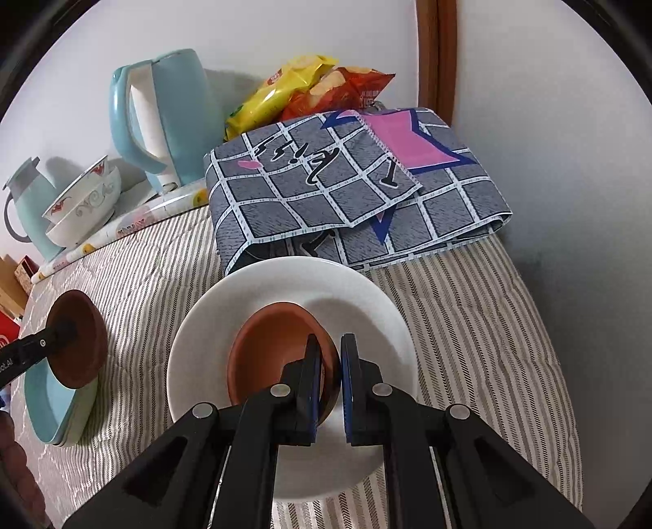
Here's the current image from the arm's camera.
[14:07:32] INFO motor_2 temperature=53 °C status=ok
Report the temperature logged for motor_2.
The logged temperature for motor_2 is 53 °C.

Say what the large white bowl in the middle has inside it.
A smaller terracotta-coloured bowl is inside the large white bowl.

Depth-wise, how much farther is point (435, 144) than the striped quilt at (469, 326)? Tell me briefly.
About 0.045 m.

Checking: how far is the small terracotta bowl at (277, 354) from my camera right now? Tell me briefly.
0.128 m.

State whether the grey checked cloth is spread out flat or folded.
Folded up

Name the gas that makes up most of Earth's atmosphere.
Nitrogen makes up most of Earth's atmosphere.

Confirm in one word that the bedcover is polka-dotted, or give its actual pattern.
Striped

